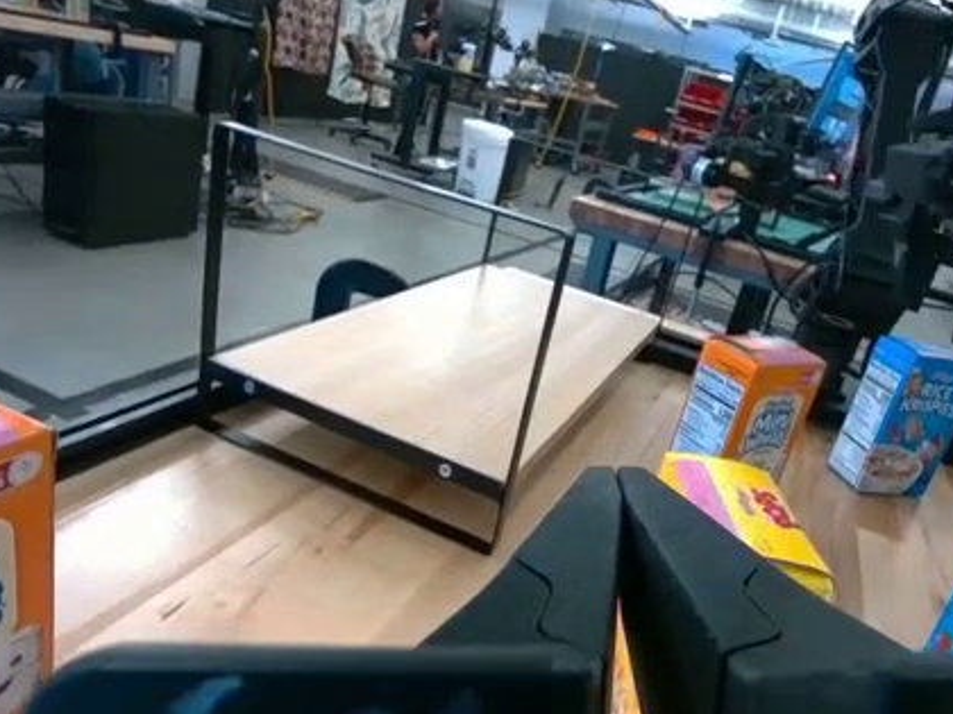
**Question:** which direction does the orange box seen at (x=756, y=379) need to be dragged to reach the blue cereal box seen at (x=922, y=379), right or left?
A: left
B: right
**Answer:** B: right

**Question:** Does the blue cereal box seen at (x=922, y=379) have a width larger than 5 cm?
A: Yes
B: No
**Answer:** A: Yes

